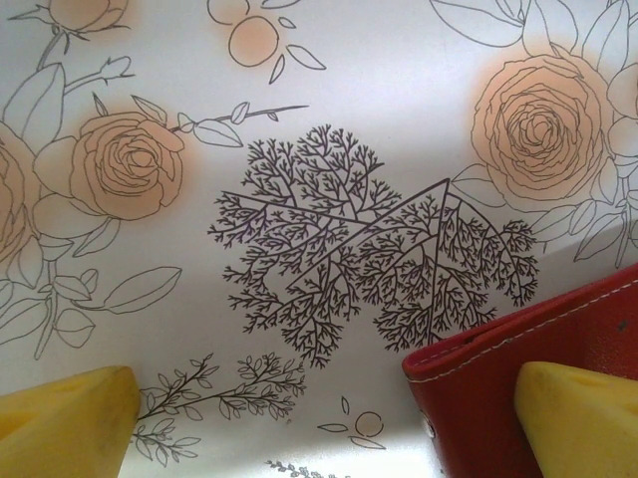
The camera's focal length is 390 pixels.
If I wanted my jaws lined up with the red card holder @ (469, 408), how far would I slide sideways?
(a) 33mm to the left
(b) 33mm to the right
(b)
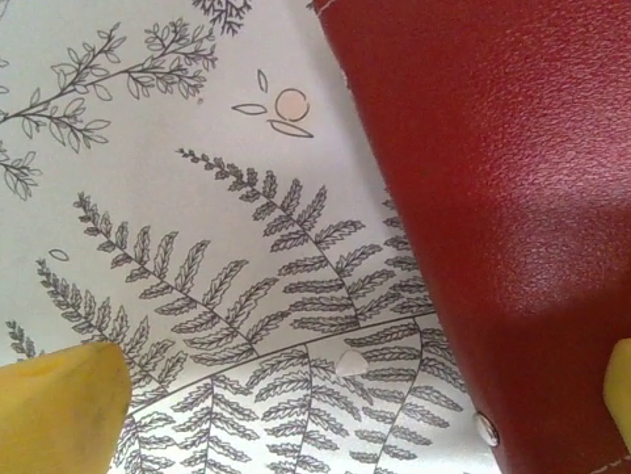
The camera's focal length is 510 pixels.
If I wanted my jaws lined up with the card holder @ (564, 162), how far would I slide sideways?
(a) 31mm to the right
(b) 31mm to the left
(a)
